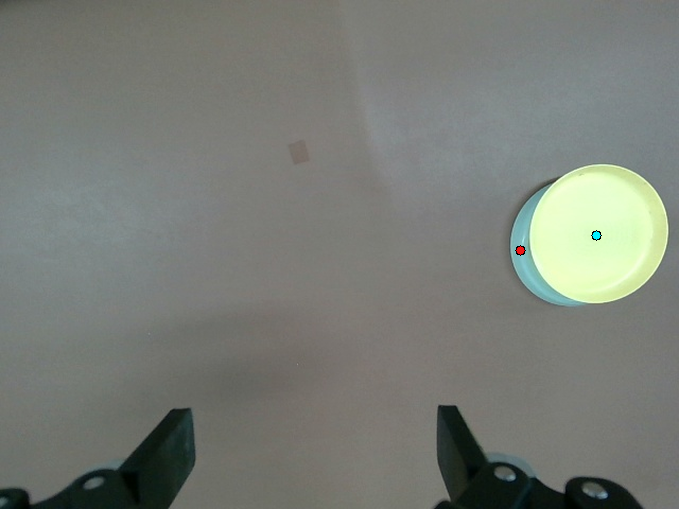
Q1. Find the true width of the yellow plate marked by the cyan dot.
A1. 17.6 centimeters

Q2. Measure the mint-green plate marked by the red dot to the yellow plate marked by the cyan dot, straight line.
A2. 10.4 centimeters

